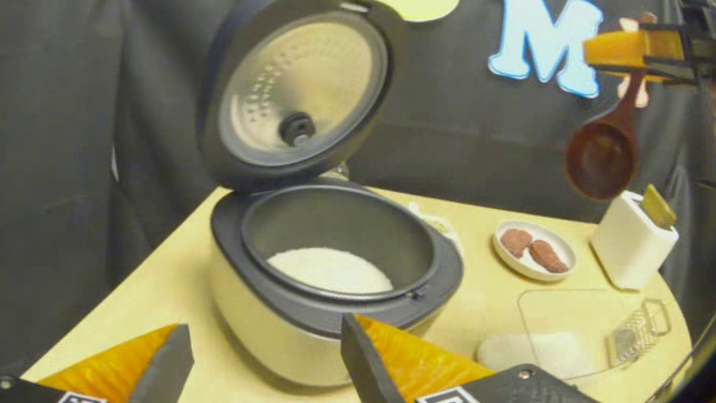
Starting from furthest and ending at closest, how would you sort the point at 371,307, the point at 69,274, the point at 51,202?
the point at 69,274 → the point at 51,202 → the point at 371,307

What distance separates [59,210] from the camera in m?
0.568

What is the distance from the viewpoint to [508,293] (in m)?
0.571

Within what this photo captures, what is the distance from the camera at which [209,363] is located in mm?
323

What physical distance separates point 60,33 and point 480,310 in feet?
3.364

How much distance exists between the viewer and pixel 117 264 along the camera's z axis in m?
0.809

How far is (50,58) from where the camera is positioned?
0.436m

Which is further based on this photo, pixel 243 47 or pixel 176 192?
pixel 176 192

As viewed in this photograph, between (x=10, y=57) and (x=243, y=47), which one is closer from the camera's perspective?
(x=243, y=47)

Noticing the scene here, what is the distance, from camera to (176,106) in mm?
762

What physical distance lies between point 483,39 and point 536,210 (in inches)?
23.20

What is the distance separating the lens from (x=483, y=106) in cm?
81.2

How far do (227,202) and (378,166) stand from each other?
21.53 inches

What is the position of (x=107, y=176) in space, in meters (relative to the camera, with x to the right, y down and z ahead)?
(-0.633, -0.060, 0.703)

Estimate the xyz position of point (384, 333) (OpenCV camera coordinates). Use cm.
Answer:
(1.4, 6.1, 13.2)

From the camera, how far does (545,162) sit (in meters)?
0.902

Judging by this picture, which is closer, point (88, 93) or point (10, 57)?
point (10, 57)

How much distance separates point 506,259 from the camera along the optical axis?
0.645 m

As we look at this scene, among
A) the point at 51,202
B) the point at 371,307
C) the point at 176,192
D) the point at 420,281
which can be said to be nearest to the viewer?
the point at 371,307

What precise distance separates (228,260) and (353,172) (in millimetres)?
610

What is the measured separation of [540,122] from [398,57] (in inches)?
26.30

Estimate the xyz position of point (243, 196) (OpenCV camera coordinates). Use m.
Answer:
(-0.136, -0.005, 0.394)

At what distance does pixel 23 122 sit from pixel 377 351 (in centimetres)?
76.7
